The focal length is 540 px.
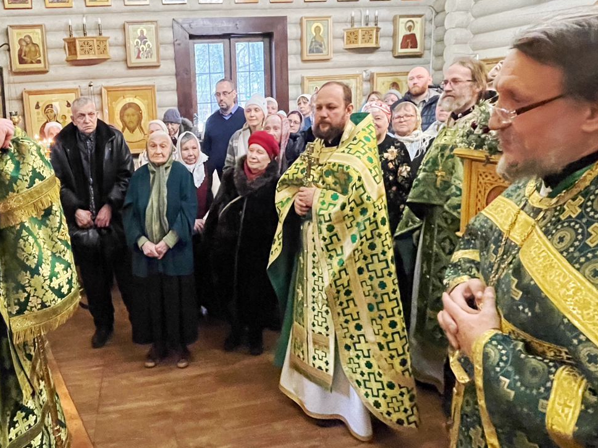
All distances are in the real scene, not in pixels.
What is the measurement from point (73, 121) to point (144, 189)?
907mm

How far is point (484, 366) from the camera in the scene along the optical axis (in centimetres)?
119

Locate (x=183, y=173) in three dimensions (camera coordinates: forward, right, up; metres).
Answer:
(4.02, -0.87, 0.38)

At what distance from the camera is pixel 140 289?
13.5ft

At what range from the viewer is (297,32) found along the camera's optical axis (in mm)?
9244

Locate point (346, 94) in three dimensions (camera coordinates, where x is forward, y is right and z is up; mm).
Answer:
(3185, 279, 763)

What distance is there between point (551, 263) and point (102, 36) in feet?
28.0

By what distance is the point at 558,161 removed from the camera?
1.25 m

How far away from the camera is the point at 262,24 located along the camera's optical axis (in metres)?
9.02

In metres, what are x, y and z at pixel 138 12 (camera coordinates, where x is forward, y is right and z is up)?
(8.51, -2.56, 3.39)

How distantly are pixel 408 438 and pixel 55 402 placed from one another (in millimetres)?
2025

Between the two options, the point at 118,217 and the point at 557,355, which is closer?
the point at 557,355

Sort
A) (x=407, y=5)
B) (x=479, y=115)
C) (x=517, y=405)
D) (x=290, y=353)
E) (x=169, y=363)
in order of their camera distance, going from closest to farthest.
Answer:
(x=517, y=405)
(x=479, y=115)
(x=290, y=353)
(x=169, y=363)
(x=407, y=5)

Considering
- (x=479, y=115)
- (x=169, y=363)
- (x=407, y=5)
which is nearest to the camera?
(x=479, y=115)

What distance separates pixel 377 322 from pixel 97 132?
278 centimetres

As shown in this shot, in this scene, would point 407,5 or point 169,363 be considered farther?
point 407,5

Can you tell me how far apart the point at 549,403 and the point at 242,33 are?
8.81 meters

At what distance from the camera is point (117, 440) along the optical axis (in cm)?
314

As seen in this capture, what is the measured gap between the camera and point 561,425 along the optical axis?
41.4 inches

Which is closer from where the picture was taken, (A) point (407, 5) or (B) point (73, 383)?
(B) point (73, 383)

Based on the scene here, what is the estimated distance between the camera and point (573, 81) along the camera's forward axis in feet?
3.77

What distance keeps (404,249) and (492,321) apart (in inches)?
106

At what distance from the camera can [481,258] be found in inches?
60.2
